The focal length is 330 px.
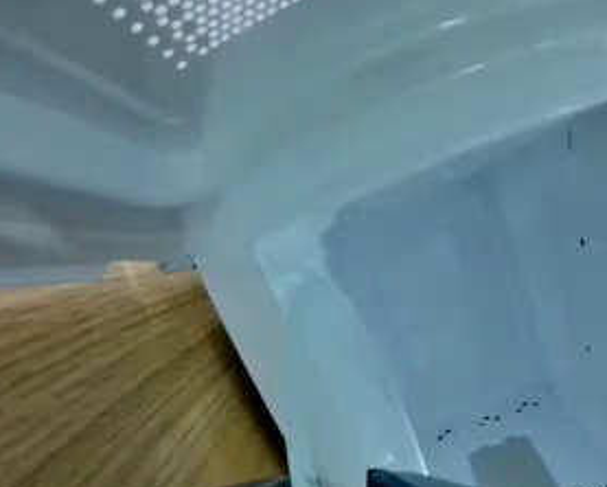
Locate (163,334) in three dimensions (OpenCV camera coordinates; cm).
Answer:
(-5.9, 3.6, 12.9)

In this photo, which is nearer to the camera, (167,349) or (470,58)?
(470,58)

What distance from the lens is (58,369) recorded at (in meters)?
0.081

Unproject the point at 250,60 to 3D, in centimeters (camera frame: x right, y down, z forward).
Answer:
(-1.0, -3.6, 6.3)

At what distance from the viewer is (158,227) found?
0.314 feet

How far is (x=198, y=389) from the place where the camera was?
13.1 centimetres

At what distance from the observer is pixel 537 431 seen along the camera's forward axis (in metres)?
0.255

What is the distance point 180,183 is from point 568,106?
5.48 inches

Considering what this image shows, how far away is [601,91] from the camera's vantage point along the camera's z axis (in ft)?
0.318

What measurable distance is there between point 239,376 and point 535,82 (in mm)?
177

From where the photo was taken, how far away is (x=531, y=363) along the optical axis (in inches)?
12.37

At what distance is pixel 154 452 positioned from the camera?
9.5 cm

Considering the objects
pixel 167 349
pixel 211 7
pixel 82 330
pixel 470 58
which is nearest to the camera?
pixel 211 7

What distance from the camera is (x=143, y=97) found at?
5.9 centimetres

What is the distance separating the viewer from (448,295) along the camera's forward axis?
0.342m

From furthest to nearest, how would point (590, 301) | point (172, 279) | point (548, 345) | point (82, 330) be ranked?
point (548, 345), point (590, 301), point (172, 279), point (82, 330)

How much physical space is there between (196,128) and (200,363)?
10.7 centimetres

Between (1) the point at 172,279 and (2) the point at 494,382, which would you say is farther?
(2) the point at 494,382

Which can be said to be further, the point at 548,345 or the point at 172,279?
the point at 548,345

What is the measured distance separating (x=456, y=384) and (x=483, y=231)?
7.20 inches

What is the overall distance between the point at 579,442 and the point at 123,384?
1.197ft

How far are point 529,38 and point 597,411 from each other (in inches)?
12.58

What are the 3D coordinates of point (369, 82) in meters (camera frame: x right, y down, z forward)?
(0.015, -0.039, 0.078)
